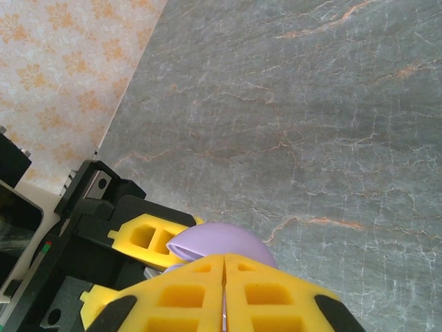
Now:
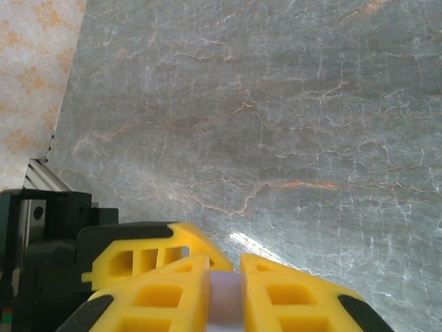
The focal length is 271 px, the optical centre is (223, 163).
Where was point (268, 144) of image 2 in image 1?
[300, 181]
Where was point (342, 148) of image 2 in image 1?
[370, 192]
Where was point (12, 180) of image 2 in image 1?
[52, 188]
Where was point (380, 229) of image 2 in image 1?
[404, 273]
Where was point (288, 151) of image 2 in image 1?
[318, 189]
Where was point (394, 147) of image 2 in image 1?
[421, 197]
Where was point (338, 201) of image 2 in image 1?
[363, 242]
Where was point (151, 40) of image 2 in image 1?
[201, 79]
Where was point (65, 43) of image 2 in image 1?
[122, 73]
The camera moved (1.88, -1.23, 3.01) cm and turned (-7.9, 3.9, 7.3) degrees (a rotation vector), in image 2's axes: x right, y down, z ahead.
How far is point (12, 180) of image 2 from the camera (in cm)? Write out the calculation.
Same point in image 1: (52, 188)
Lens distortion: small
With the camera's turn undone = (52, 188) rotated by (7.9, -3.9, -7.3) degrees = (29, 174)
Shift in x = 29 − 12 = 17 px
Pixels from centre = 29 − 223 = -194 px
Depth = (focal length × move right − pixels from centre × move ahead) ÷ shift = (271 × 1.88 − (-194) × 3.01) ÷ 17 = (509.48 − (-583.94)) ÷ 17 = 1093.42 ÷ 17 = 64.3 cm
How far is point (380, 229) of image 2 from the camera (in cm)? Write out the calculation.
Same point in image 1: (404, 273)
Lens distortion: small
With the camera's turn undone = (404, 273) rotated by (7.9, -3.9, -7.3) degrees = (381, 208)
Shift in y = 208 − 229 = -21 px
Pixels from centre = 208 − 163 = 45 px
Depth = (focal length × move down − pixels from centre × move ahead) ÷ shift = (271 × (-1.23) − 45 × 3.01) ÷ (-21) = (-333.33 − 135.45) ÷ (-21) = -468.78 ÷ (-21) = 22.3 cm
